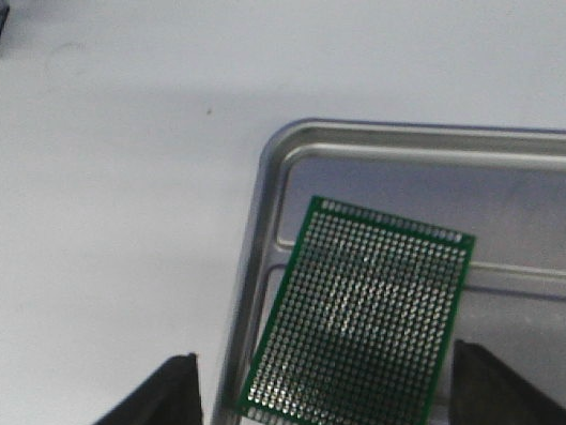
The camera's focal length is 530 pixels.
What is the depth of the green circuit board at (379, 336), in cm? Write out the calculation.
Actual size ~ 5.9 cm
Endpoints: (274, 301), (442, 357)
Size in the image = sqrt((442 - 274)**2 + (357 - 301)**2) = 177 px
Depth = focal length * actual size / size in the image = 530 * 5.9 / 177 = 17.7 cm
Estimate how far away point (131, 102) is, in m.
0.226
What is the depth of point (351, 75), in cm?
21.3
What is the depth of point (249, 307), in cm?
18.5
